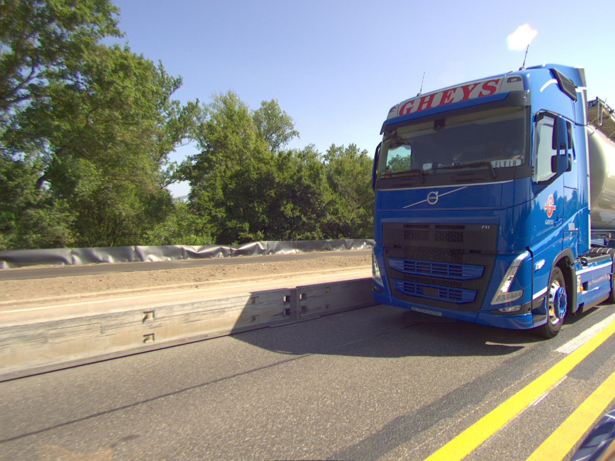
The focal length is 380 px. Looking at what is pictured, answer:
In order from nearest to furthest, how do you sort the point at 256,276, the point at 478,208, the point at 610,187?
1. the point at 478,208
2. the point at 610,187
3. the point at 256,276

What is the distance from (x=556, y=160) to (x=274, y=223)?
14.6m

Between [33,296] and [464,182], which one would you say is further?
[33,296]

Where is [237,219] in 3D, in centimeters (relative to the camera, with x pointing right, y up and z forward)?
(-332, 48, 1811)

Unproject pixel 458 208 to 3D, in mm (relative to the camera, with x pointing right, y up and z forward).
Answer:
(2046, 280, 5140)

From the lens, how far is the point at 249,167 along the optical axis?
18.2m

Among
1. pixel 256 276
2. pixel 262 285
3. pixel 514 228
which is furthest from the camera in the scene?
pixel 256 276

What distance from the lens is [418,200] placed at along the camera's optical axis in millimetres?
5645

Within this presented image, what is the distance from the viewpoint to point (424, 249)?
5.56m

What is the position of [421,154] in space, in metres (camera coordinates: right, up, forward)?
(2.06, 1.33, 6.85)

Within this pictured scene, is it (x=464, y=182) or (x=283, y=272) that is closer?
(x=464, y=182)

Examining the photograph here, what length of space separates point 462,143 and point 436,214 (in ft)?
7.92

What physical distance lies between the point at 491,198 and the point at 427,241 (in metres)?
1.07

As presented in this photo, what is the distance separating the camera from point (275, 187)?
18.0 metres

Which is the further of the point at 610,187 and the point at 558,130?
the point at 610,187

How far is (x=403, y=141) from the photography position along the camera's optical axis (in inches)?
252

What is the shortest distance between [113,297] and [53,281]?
1757 millimetres

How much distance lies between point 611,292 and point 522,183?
4795 millimetres

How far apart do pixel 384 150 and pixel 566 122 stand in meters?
2.65

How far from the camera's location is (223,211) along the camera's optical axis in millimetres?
17896

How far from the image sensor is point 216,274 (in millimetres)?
10423

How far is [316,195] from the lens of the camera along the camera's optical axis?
19065mm

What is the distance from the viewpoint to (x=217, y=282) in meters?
9.74
